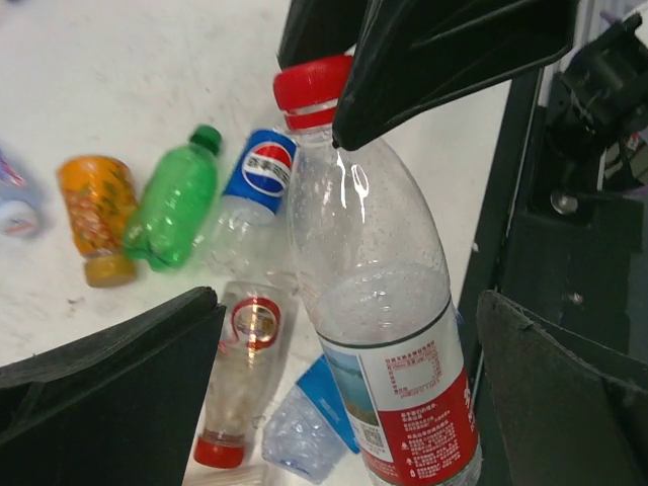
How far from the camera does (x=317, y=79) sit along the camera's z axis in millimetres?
140

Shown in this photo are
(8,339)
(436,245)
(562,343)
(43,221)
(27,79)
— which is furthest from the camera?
(27,79)

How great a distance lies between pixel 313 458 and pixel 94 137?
40.5cm

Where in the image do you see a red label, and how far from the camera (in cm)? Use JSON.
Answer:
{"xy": [426, 433], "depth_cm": 18.5}

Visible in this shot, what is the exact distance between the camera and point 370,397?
179 millimetres

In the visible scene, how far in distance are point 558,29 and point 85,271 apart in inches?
15.98

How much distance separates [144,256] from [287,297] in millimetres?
132

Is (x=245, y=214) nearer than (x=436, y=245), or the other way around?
(x=436, y=245)

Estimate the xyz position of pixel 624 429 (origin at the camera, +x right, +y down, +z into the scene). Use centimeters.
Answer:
(4.5, 2.8, 6.1)

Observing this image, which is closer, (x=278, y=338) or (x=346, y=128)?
(x=346, y=128)

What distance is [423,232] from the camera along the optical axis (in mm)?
167

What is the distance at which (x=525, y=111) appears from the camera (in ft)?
1.645

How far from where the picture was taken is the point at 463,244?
44.3 cm

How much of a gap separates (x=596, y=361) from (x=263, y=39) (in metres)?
0.554

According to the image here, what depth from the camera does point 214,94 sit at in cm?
51.8

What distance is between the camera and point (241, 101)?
0.514 meters

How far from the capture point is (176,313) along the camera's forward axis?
0.119 m

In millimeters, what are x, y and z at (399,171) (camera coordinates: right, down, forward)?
(29, -27, 163)
